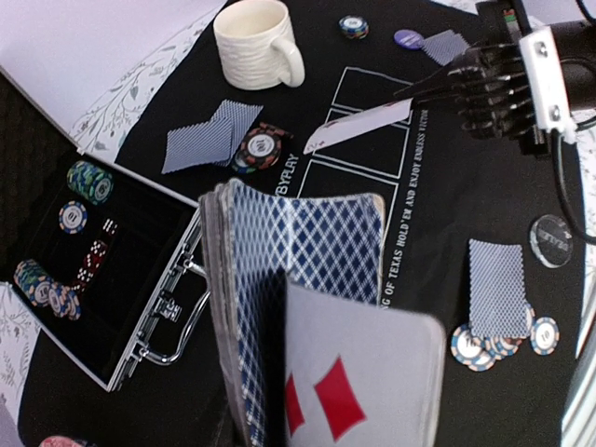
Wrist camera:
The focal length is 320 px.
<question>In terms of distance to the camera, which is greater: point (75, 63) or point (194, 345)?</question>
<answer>point (75, 63)</answer>
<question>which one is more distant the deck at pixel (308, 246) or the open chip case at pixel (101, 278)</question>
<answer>open chip case</answer>
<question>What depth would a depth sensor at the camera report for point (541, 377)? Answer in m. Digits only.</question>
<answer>0.227</answer>
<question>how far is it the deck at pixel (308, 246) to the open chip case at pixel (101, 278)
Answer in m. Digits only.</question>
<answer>0.306</answer>
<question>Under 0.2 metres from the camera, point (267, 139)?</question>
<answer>no</answer>
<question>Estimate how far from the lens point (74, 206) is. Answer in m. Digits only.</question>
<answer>0.322</answer>
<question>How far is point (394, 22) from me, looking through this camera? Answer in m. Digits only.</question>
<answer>0.417</answer>
